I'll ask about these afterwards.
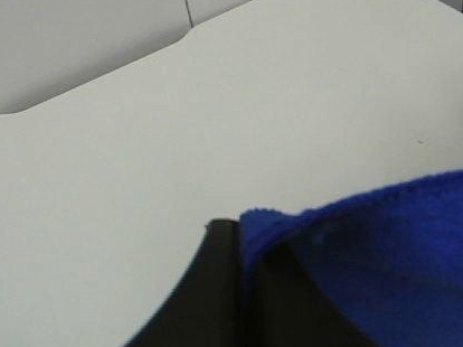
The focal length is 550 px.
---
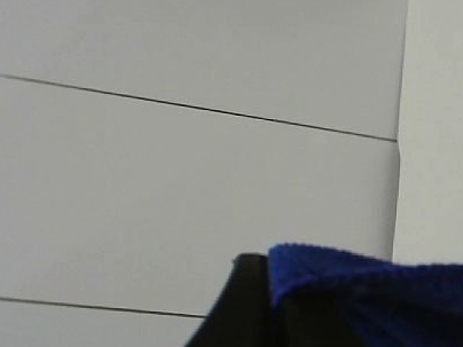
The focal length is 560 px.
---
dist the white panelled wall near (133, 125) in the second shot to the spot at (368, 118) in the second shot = 49.2 cm
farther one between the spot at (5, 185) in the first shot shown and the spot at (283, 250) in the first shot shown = The spot at (5, 185) in the first shot shown
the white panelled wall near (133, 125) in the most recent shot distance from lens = 108.0 cm
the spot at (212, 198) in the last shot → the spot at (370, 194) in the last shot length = 33.7 cm
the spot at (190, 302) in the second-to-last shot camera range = 8.6 cm
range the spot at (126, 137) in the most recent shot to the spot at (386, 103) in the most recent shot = 55.6 cm
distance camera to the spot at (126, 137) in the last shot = 107.4 cm
